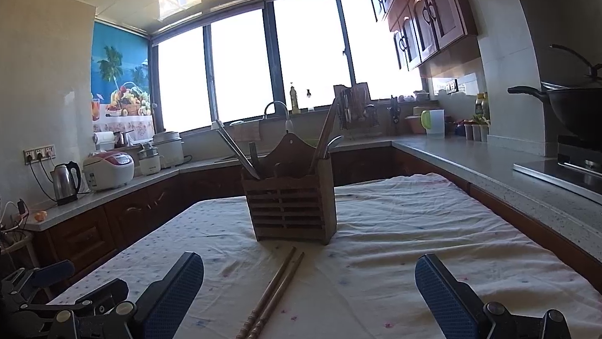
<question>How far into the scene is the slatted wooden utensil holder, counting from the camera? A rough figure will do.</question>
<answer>42 cm</answer>
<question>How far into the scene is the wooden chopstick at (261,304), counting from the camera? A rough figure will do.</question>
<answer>27 cm</answer>
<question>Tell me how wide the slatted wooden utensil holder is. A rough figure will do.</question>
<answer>16 cm</answer>
